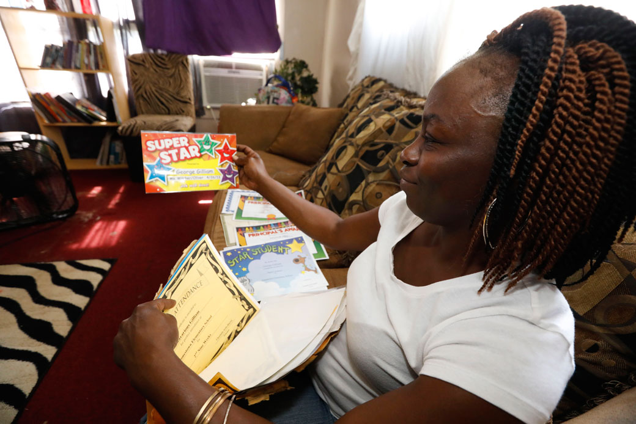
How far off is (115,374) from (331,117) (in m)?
1.85

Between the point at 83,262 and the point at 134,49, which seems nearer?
the point at 83,262

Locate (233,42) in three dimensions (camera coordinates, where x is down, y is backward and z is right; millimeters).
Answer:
(-1762, -3141, -873)

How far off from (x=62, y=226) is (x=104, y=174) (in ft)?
3.51

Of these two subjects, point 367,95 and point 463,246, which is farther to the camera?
point 367,95

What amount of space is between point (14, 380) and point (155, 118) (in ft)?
7.67

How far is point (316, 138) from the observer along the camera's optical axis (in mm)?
2125

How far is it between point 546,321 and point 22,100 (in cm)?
446

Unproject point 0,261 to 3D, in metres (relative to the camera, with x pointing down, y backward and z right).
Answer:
(0.29, -1.80, -1.88)

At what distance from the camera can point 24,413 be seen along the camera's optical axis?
42.8 inches

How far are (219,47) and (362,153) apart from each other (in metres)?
2.68

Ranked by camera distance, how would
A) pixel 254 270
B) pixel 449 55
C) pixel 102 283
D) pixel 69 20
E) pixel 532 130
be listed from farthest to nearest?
1. pixel 69 20
2. pixel 102 283
3. pixel 449 55
4. pixel 254 270
5. pixel 532 130

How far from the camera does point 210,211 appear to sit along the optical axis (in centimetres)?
154

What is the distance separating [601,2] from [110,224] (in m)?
2.73

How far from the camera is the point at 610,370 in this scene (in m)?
0.49

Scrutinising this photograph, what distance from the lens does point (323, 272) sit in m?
1.13

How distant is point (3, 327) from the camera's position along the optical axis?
138cm

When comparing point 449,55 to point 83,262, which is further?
point 83,262

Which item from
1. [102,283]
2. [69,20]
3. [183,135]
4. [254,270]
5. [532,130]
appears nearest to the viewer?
[532,130]

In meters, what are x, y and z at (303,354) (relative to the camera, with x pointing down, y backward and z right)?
(0.27, -0.58, -0.03)

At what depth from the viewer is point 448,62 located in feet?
4.25

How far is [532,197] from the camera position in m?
0.41

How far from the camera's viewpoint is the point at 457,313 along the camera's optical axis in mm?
466
